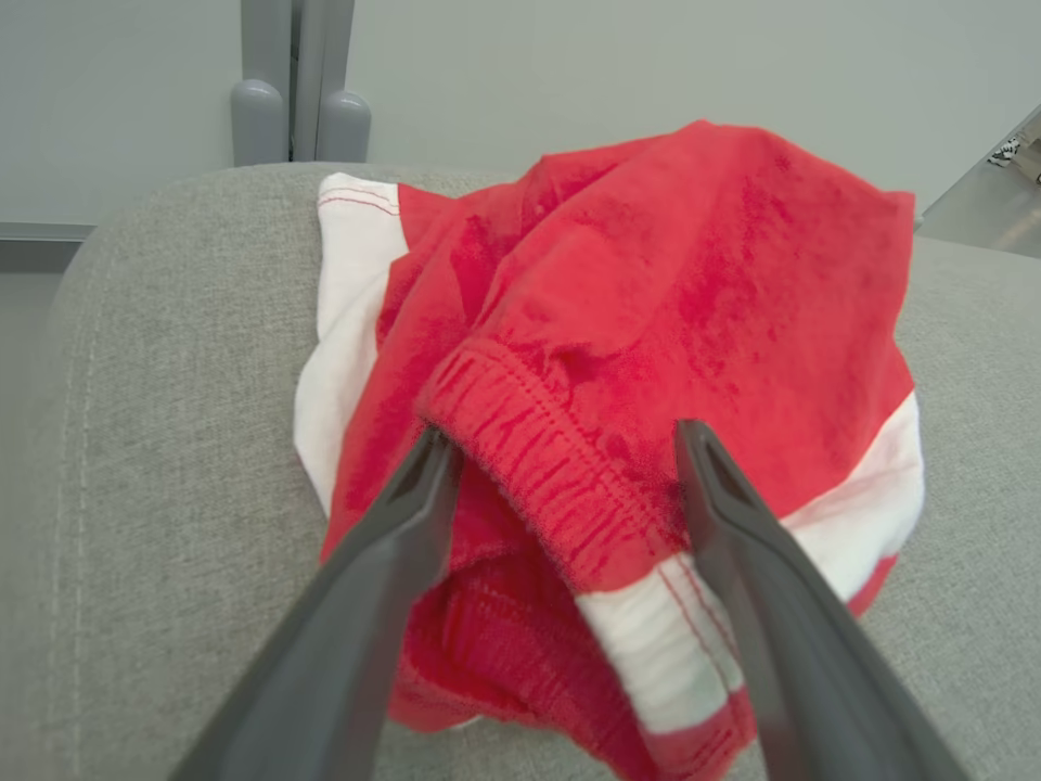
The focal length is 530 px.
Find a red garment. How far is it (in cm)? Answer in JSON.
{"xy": [647, 289], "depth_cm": 11.4}
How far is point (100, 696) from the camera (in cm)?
11.9
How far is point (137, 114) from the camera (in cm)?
40.7
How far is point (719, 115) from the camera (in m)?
0.59
